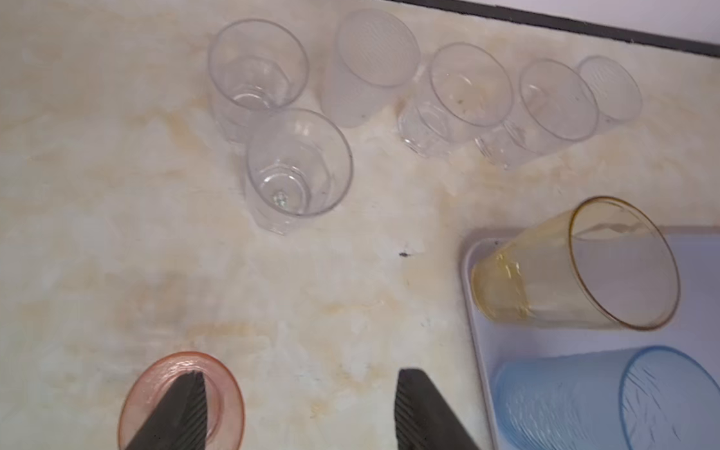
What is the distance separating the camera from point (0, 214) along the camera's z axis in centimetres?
31.5

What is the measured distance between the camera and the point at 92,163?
13.72 inches

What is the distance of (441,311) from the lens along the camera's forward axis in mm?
428

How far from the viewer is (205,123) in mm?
393

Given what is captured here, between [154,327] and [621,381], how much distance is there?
31.7 cm

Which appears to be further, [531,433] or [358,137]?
[358,137]

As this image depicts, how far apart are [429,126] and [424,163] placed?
2.37 inches

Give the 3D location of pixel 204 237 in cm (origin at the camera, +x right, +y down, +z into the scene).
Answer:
(-13.6, 0.9, 36.8)

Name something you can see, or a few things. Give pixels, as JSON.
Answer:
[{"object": "tall blue glass", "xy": [621, 427]}, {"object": "pink glass", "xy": [224, 427]}]

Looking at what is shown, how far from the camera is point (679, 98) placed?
621 mm

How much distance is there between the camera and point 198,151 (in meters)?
0.384

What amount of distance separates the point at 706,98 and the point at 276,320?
642mm

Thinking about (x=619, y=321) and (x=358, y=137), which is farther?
(x=358, y=137)

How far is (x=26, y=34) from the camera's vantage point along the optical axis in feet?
1.152

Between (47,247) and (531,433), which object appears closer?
(47,247)

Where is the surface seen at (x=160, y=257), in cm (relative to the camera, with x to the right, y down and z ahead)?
(-16.8, 2.5, 35.2)

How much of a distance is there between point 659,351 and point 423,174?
225 millimetres

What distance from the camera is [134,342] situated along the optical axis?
332 millimetres
